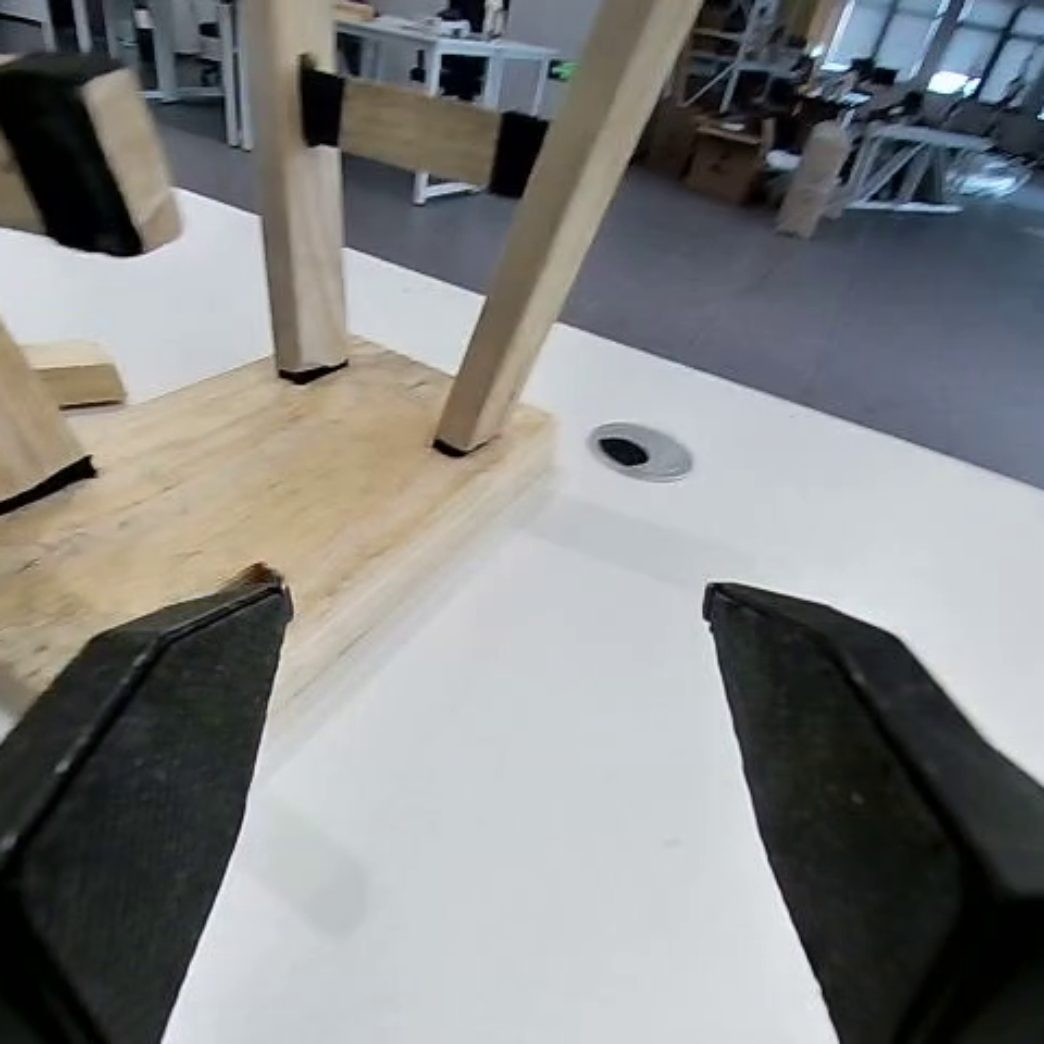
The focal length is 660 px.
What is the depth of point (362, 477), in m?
0.258
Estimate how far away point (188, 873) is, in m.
0.072
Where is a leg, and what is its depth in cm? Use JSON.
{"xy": [638, 33], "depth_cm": 18.3}
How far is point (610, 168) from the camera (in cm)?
21.7
